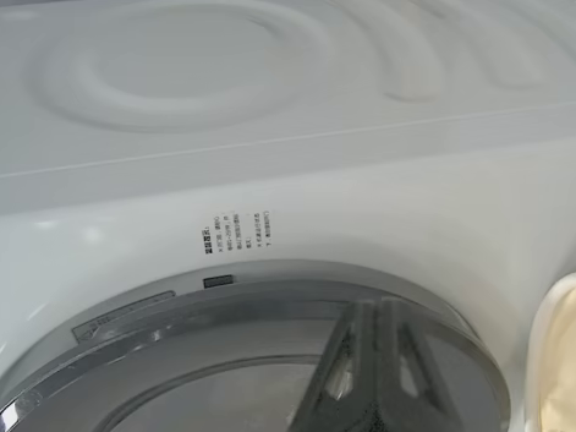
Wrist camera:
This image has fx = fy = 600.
How far is the surface at (246,138) from where the picture was taken? Measure in cm. A rough figure will do. Digits only.
48
Find the distance between the surface at (1,187) and the camera. Measure in cm. A rough figure will do. Digits only.
45
Which one is less deep in the scene, the surface at (268,228) or the surface at (248,4)?
surface at (268,228)
